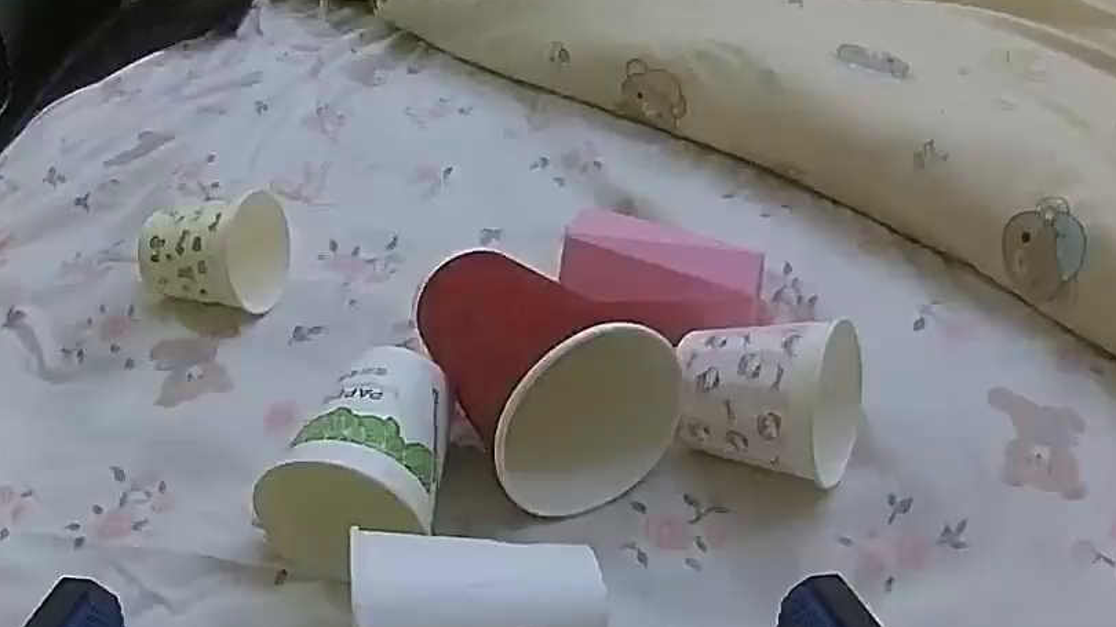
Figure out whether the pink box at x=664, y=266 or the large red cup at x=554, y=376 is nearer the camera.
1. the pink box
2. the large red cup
2
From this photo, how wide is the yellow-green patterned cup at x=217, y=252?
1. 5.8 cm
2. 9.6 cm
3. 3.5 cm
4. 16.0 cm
1
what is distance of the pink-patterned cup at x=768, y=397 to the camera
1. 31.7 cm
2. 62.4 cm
1
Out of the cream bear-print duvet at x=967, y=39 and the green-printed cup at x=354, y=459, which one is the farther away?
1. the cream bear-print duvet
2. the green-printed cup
1
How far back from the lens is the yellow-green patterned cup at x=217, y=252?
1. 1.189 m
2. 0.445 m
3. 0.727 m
2
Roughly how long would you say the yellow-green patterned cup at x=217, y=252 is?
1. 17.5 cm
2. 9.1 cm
2
